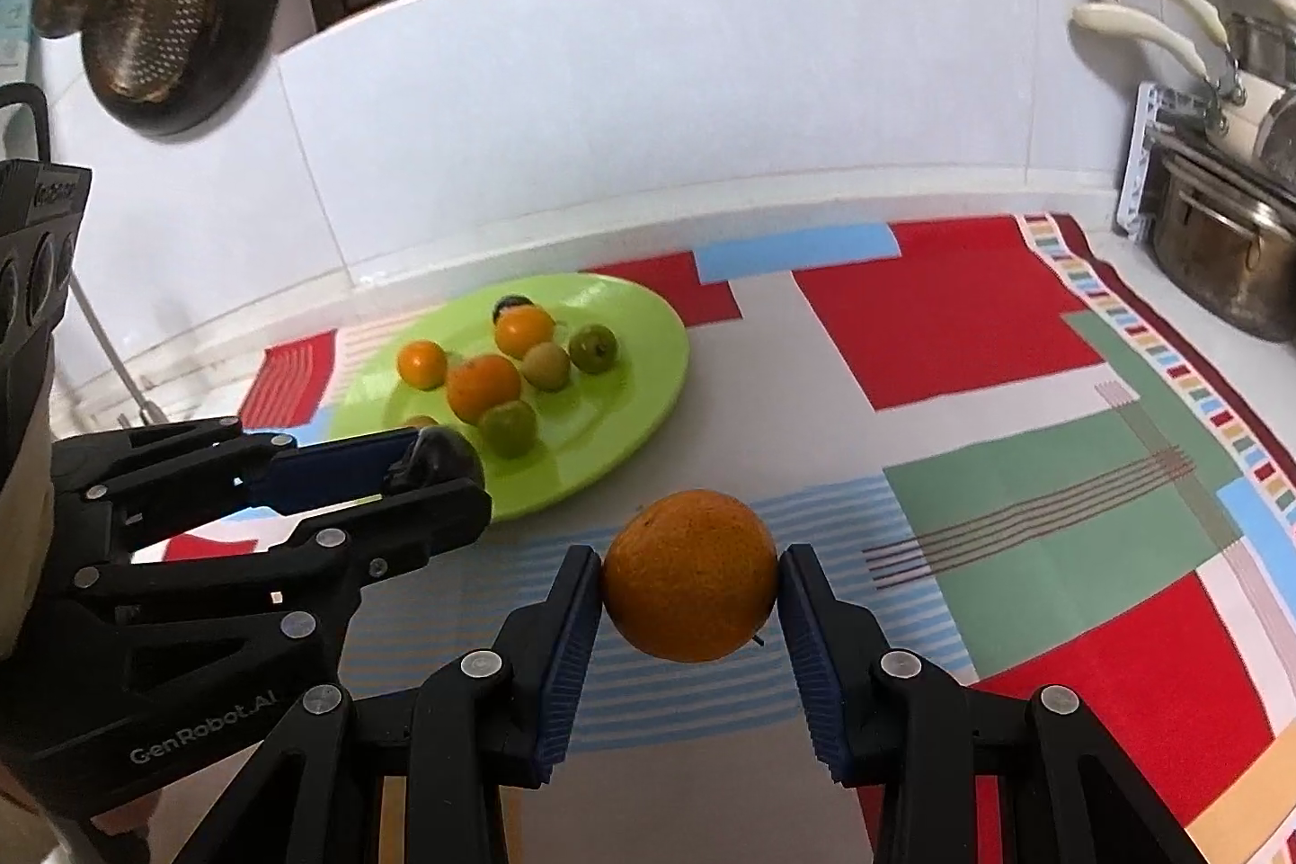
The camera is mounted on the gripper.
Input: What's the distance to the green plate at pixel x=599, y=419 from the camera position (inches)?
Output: 11.0 inches
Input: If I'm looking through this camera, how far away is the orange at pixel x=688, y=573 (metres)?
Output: 0.107 metres
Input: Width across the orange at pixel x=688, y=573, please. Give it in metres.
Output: 0.039 metres
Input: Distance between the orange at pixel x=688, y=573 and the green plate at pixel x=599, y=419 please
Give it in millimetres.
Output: 180 millimetres
